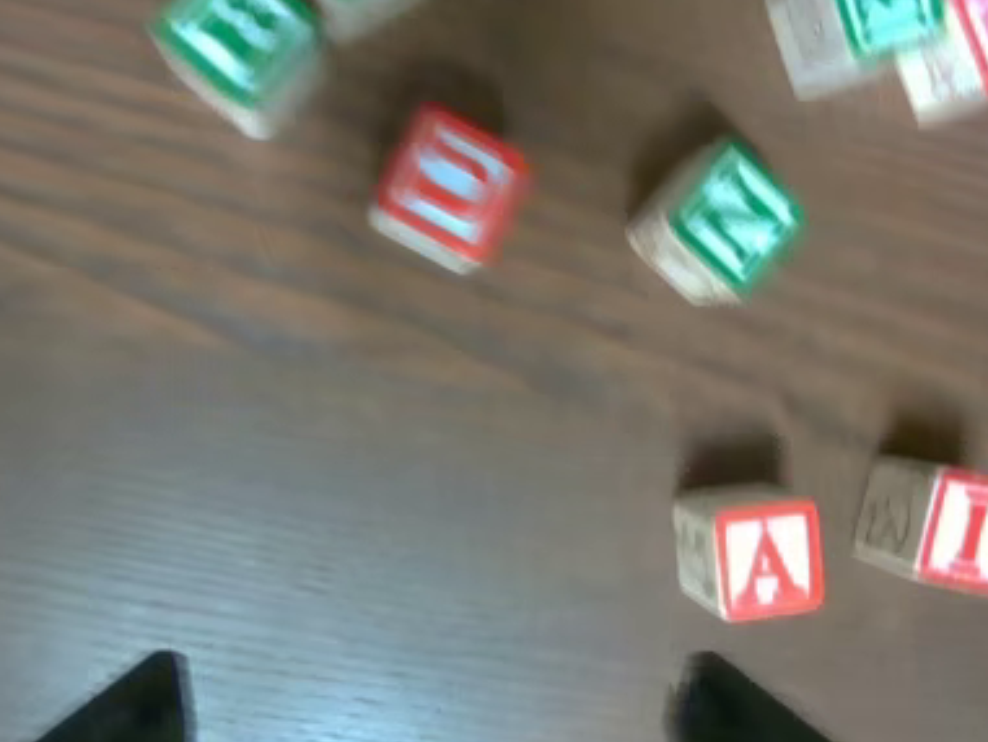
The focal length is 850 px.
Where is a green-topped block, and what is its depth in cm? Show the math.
Pixel: (717, 229)
Endpoints: (665, 279), (770, 174)
Span in pixels = √((770 - 665)² + (279 - 174)²) = 148 px
Real span ≈ 3.9 cm
Distance from the camera = focal length × real span / span in pixels = 850 × 3.9 / 148 = 22.4 cm
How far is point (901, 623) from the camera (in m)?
0.266
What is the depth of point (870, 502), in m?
0.259
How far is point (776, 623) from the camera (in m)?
0.262
